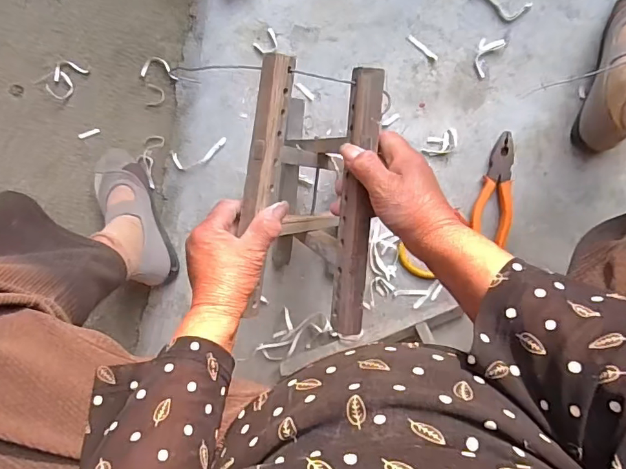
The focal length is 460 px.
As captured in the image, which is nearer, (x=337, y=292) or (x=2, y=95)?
(x=337, y=292)

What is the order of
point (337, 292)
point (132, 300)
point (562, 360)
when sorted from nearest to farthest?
point (562, 360), point (337, 292), point (132, 300)

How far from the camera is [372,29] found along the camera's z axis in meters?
0.694

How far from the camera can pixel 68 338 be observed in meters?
0.376

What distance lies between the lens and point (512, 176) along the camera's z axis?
68.6 cm

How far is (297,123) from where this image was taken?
26.52 inches

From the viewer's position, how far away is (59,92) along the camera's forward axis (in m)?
0.763

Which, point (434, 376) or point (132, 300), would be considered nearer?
point (434, 376)

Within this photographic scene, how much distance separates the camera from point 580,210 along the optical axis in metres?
0.705

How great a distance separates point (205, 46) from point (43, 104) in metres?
0.307

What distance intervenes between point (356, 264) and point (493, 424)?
0.642 ft

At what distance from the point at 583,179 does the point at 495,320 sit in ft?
1.603

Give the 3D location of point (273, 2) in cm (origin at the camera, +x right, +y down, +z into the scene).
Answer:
(-6.2, -35.8, 70.2)

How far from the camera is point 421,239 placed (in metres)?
0.372

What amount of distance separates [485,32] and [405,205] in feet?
1.489

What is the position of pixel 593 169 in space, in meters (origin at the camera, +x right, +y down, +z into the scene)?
(0.409, -0.095, 0.695)

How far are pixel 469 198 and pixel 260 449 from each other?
0.524m

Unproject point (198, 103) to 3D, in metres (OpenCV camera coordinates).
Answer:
(-0.181, -0.207, 0.719)

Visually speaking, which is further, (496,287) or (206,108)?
(206,108)

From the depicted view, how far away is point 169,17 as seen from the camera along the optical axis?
743mm

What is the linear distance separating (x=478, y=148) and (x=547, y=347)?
0.459 metres

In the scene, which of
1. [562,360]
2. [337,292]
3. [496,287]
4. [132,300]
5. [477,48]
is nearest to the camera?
[562,360]

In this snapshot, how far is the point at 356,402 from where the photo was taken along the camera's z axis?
27.6 centimetres
